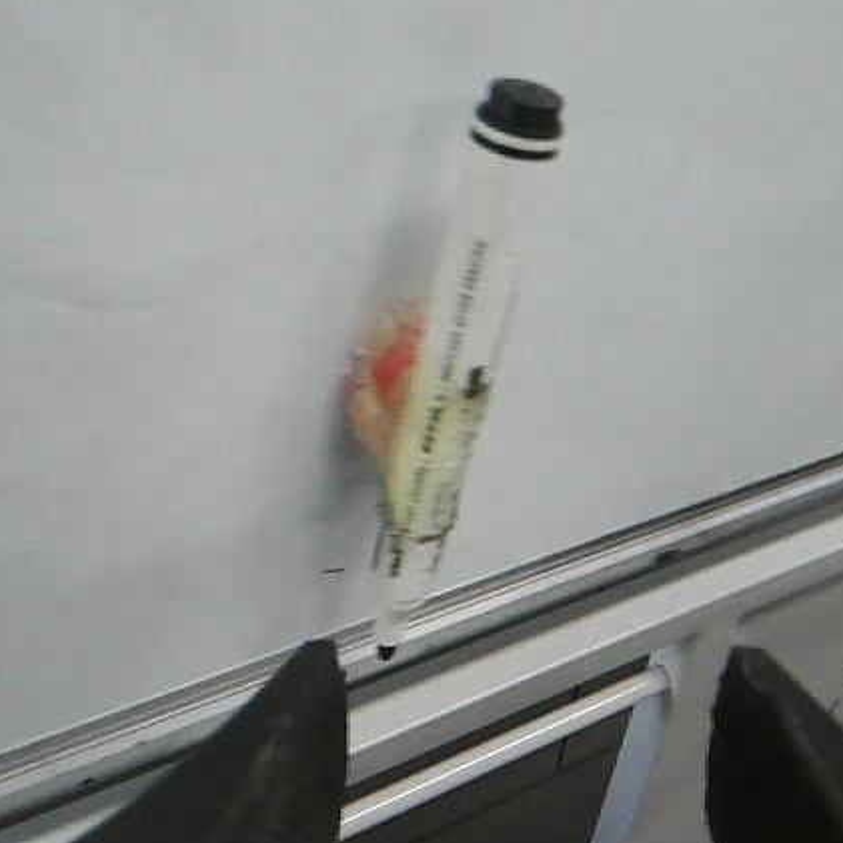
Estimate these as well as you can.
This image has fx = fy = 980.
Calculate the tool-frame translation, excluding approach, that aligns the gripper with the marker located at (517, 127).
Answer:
2 mm to the left, then 62 mm up
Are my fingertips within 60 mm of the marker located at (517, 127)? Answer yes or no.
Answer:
No
